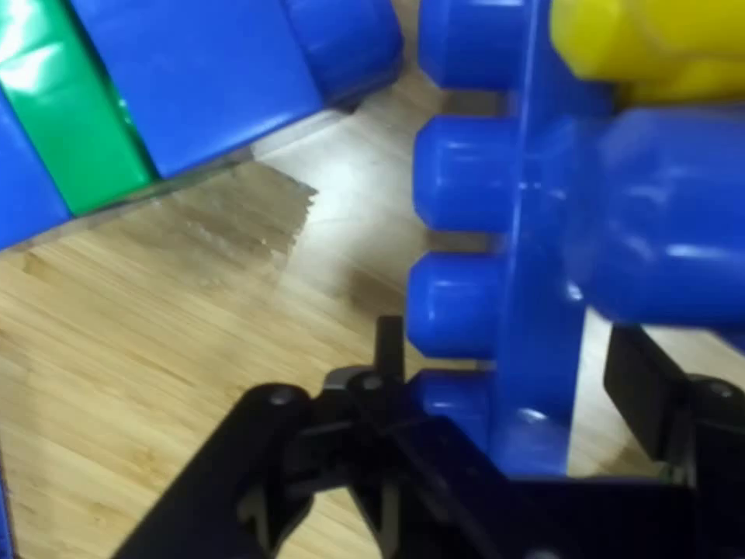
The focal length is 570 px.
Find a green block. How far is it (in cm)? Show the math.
Pixel: (29, 36)
Edges: (16, 112), (100, 65)
Span in pixels = √((100 − 16)² + (112 − 65)²) = 96 px
Real span ≈ 2.0 cm
Distance from the camera = focal length × real span / span in pixels = 570 × 2.0 / 96 = 11.9 cm
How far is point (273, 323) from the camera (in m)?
0.195
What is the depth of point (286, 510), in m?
0.113
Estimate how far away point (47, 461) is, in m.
0.211
